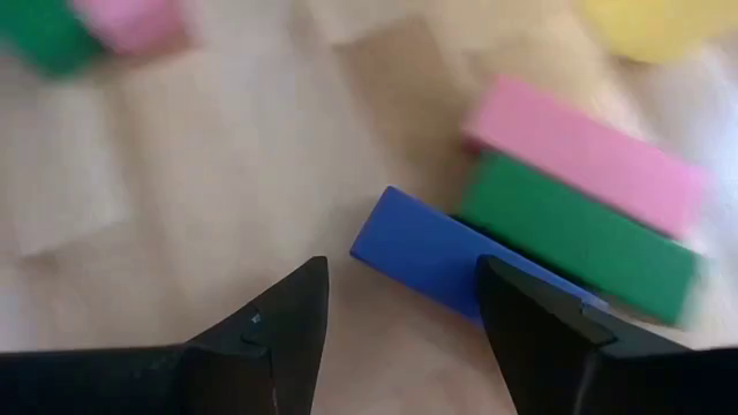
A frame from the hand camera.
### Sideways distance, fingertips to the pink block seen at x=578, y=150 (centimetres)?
4.5 centimetres to the right

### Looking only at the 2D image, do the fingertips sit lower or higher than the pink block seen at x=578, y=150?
lower

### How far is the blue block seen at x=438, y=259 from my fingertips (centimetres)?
roughly 1.3 centimetres

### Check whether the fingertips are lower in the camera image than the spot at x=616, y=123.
yes

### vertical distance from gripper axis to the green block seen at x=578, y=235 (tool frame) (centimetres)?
1.5 centimetres up

